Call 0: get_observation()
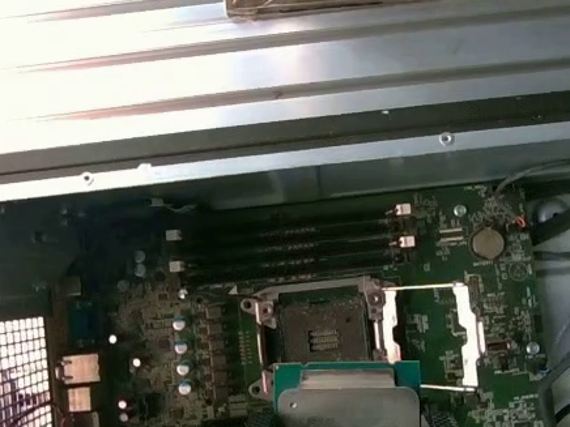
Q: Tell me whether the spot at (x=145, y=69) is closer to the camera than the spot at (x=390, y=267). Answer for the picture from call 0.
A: No.
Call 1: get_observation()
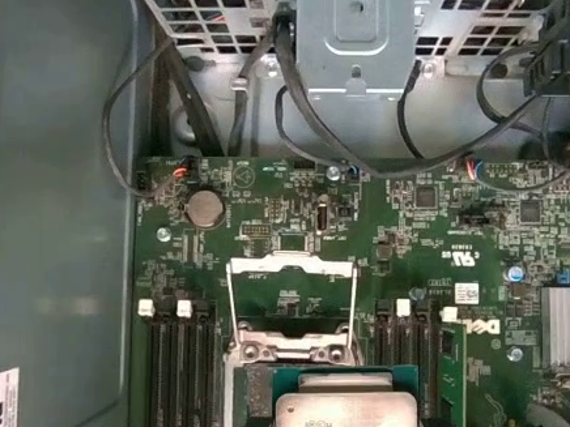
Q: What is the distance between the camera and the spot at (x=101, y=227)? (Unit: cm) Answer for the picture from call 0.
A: About 34.7cm.
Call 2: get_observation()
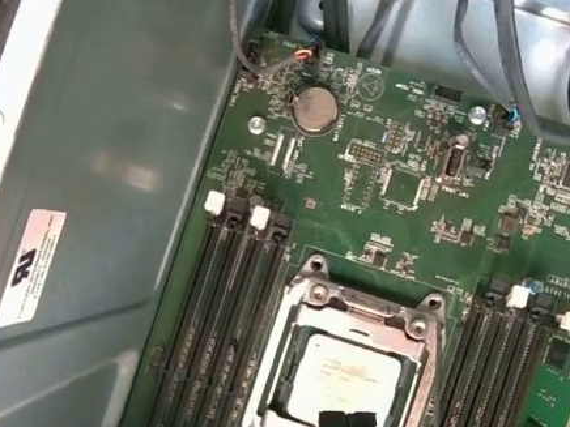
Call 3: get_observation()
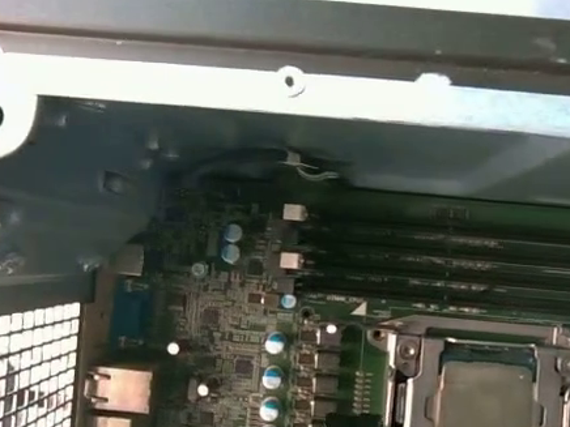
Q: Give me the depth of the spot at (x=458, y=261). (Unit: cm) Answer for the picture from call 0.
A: About 33.3cm.
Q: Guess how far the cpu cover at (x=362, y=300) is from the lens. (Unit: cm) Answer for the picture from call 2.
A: About 22.6cm.
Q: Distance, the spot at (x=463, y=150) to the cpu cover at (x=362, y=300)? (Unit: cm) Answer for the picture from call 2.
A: About 7.8cm.
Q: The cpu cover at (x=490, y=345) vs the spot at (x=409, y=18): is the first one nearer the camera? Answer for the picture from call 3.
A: No.
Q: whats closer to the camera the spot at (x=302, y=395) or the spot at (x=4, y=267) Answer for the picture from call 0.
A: The spot at (x=302, y=395).
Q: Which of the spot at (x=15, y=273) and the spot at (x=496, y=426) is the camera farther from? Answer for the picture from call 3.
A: The spot at (x=496, y=426).
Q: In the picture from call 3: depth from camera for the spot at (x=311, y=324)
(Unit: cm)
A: About 22.7cm.
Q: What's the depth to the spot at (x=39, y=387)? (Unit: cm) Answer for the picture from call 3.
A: About 17.5cm.
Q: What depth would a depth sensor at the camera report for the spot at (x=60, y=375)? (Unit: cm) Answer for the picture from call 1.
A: About 22.0cm.
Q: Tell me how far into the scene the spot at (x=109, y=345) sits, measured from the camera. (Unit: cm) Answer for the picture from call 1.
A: About 26.7cm.
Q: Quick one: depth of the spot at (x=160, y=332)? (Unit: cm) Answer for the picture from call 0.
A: About 34.4cm.
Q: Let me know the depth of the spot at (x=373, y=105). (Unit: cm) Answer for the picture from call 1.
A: About 30.6cm.
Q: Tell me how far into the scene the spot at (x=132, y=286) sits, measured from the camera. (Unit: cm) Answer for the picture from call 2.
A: About 20.5cm.
